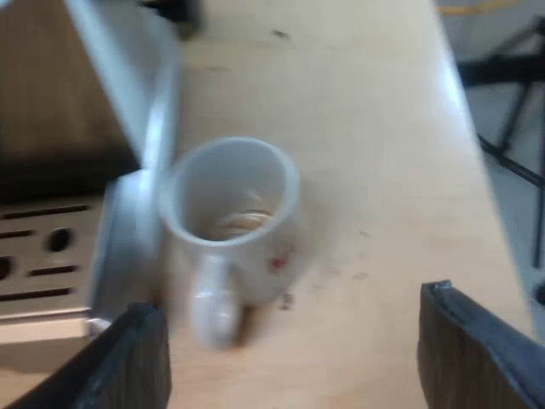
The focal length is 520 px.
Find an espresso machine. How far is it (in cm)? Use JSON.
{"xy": [89, 67], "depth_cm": 32.1}
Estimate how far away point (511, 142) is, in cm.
144.9
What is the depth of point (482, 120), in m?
1.530
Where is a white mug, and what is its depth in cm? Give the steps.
Pixel: (230, 200)
Endpoints: (216, 140), (259, 303)
Span in the image = √((259 - 216)² + (303 - 140)²) = 169 px
True span ≈ 12.0 cm
Distance from the camera = focal length · true span / span in the image = 520 · 12.0 / 169 = 36.9 cm
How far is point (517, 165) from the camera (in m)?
1.397
